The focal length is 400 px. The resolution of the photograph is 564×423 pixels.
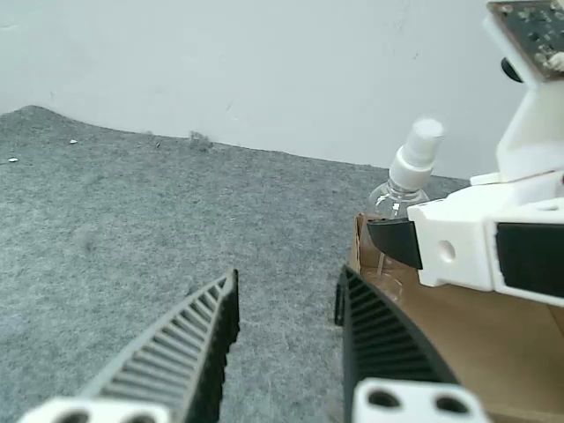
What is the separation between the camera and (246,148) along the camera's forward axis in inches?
20.53

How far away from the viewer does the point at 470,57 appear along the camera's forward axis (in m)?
0.419

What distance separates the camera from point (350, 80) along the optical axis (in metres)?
0.468

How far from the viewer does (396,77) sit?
45.3 centimetres

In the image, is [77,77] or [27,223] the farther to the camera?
[77,77]

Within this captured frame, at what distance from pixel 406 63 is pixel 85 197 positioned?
0.375 m

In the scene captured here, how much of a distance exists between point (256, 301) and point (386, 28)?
0.315 metres

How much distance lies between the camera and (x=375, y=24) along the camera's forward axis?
16.57 inches

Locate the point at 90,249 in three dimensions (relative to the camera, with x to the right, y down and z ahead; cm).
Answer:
(-17.0, 3.0, 35.4)

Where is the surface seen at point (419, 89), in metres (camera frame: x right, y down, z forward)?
(0.157, -0.145, 0.454)

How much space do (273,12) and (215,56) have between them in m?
0.093

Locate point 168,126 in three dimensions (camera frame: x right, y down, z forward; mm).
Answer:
(-161, -129, 569)

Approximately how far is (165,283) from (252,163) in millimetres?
215

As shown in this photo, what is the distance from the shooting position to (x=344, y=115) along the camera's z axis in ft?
1.641

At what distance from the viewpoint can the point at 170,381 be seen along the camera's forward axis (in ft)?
0.293

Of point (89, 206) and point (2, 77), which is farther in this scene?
point (2, 77)

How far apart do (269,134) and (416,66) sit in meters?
0.201

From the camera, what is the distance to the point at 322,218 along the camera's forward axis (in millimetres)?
413

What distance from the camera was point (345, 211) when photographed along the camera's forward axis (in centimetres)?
42.6

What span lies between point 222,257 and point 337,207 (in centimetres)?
14.5

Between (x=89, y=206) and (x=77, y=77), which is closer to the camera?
(x=89, y=206)
